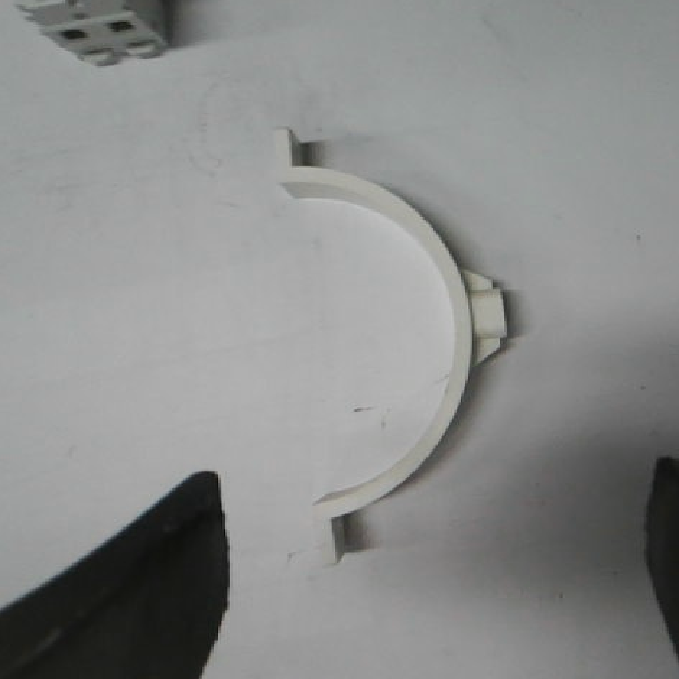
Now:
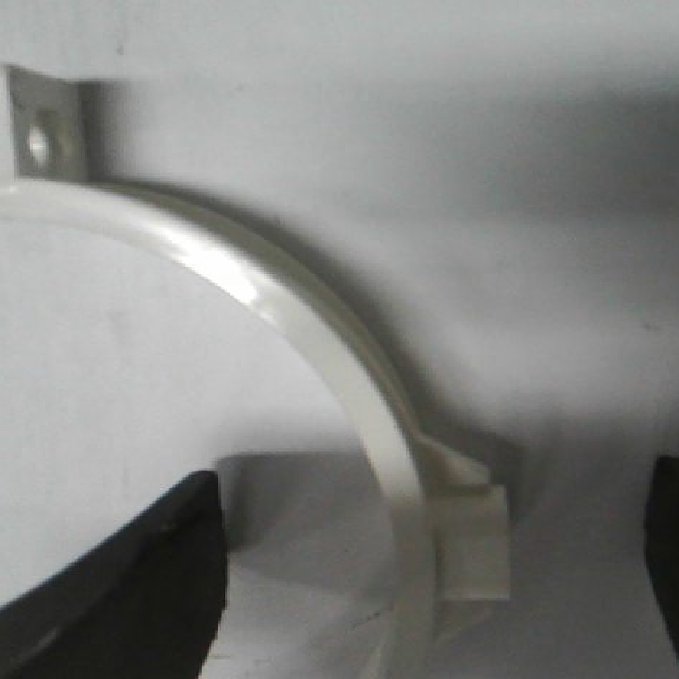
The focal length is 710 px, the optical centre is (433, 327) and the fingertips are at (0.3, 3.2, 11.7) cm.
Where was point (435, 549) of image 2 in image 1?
[472, 316]
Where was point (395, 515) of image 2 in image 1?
[454, 303]
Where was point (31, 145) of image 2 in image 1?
[295, 157]
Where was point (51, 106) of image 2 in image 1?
[296, 148]
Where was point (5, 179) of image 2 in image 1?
[287, 166]
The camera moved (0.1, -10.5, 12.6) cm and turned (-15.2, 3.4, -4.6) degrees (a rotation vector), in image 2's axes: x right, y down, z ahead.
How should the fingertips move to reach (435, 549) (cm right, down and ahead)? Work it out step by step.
Match in image 1: (472, 316)
Lens distortion: small
Corrected for the turn = (472, 316) rotated by (15.2, -3.4, 4.6) degrees = (439, 124)
Parallax in y = 124 - 549 = -425 px
Pixels from centre = 124 - 327 = -203 px
Depth = (focal length × move down - pixels from centre × move ahead) / parallax = (710 × (-10.5) - (-203) × 12.6) / (-425) = (-7455 - (-2557.8)) / (-425) = -4897.2 / (-425) = 11.5 cm
Right of the camera = (x - centre x) × depth / focal length = (435 - 433) × 11.5 / 710 = 0.0 cm
Down from the camera = (y - centre y) × depth / focal length = (549 - 327) × 11.5 / 710 = 3.6 cm
Offset = (right, down, depth) - fingertips = (0.0, 3.6, 11.5) - (0.3, 3.2, 11.7) = (-0.3, 0.4, -0.2) cm
Would the fingertips close on that exact spot? yes
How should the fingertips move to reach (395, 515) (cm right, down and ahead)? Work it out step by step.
Match in image 1: (454, 303)
Lens distortion: small
Corrected for the turn = (454, 303) rotated by (15.2, -3.4, 4.6) degrees = (421, 108)
Parallax in y = 108 - 515 = -407 px
Pixels from centre = 108 - 327 = -219 px
Depth = (focal length × move down - pixels from centre × move ahead) / parallax = (710 × (-10.5) - (-219) × 12.6) / (-407) = (-7455 - (-2759.4)) / (-407) = -4695.6 / (-407) = 11.5 cm
Right of the camera = (x - centre x) × depth / focal length = (395 - 433) × 11.5 / 710 = -0.6 cm
Down from the camera = (y - centre y) × depth / focal length = (515 - 327) × 11.5 / 710 = 3.0 cm
Offset = (right, down, depth) - fingertips = (-0.6, 3.0, 11.5) - (0.3, 3.2, 11.7) = (-0.9, -0.2, -0.2) cm
Would the fingertips close on that exact spot? yes
